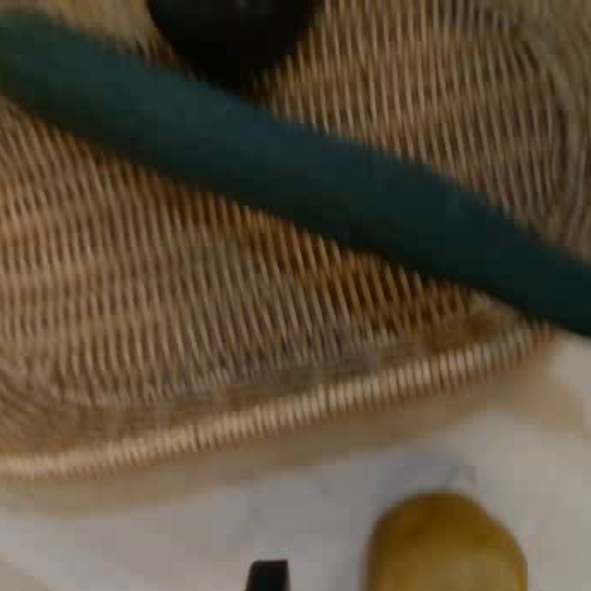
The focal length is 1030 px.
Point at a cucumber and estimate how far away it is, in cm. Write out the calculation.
Pixel: (324, 179)
Edges: (316, 234), (353, 140)
Span in the image = √((353 - 316)² + (234 - 140)²) = 101 px
Real span ≈ 3.4 cm
Depth = focal length × real span / span in the image = 1030 × 3.4 / 101 = 34.7 cm
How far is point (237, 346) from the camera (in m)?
0.417
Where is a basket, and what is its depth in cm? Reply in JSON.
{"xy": [29, 341], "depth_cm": 43.6}
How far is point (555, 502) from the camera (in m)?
0.380
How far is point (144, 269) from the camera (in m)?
0.436
